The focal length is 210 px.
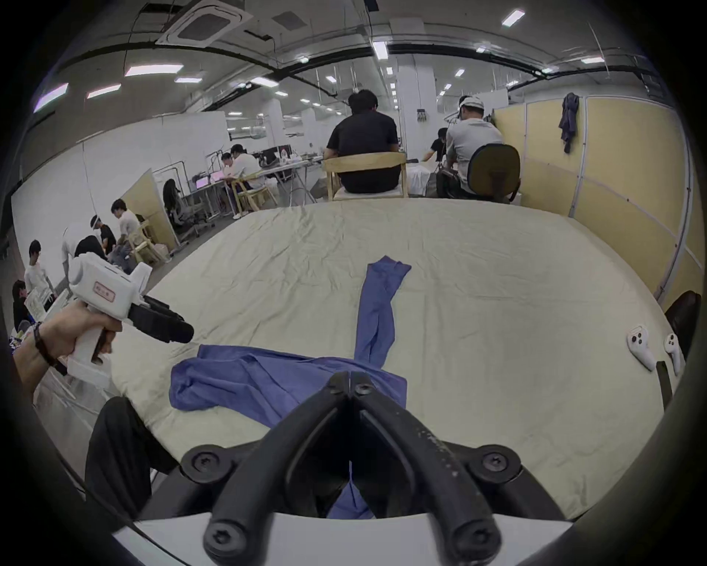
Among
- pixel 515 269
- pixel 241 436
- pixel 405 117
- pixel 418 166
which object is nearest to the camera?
pixel 241 436

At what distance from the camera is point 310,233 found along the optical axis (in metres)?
0.725

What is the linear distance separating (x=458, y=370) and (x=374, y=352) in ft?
0.425

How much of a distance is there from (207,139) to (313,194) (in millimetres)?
4953

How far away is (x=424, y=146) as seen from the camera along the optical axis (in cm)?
500.4

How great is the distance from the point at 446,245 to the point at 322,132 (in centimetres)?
783.1

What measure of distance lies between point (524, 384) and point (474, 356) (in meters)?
0.095

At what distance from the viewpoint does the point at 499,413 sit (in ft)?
0.641

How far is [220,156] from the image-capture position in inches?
148.38

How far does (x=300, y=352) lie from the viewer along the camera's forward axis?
33.1 centimetres

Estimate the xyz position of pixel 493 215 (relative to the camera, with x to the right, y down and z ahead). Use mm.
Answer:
(579, -283, 710)

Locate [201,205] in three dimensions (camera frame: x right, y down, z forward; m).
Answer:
(-2.697, -1.385, 2.906)

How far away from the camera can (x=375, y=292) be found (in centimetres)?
40.6

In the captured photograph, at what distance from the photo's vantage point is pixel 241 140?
16.813 ft

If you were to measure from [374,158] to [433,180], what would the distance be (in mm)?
952

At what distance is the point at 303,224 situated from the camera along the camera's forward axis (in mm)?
819

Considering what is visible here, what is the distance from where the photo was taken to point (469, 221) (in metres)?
0.667

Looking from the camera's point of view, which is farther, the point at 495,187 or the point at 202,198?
the point at 202,198

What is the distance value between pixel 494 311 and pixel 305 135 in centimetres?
826.4

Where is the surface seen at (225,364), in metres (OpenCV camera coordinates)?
(-0.221, 0.138, 0.299)

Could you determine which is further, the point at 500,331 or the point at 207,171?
the point at 207,171

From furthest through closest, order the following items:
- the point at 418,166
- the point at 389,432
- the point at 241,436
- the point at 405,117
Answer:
the point at 405,117
the point at 418,166
the point at 241,436
the point at 389,432

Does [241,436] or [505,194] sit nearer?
[241,436]
